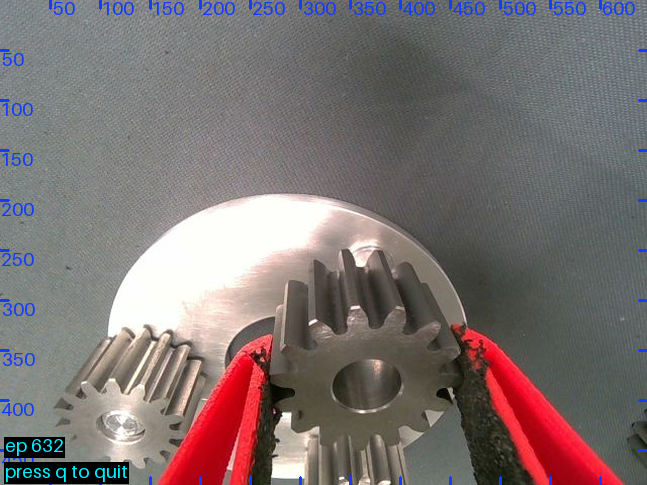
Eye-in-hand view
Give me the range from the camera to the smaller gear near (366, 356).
0.079 m
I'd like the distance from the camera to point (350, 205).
0.129 m
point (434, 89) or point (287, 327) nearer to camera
point (287, 327)
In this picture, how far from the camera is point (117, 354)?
0.130 m
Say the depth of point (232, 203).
0.126 m
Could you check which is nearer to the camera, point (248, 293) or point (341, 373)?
point (341, 373)
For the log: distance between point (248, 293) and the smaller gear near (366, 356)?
0.067 m
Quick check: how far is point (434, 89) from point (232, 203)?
0.072 m
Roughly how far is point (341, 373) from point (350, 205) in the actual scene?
0.058 m
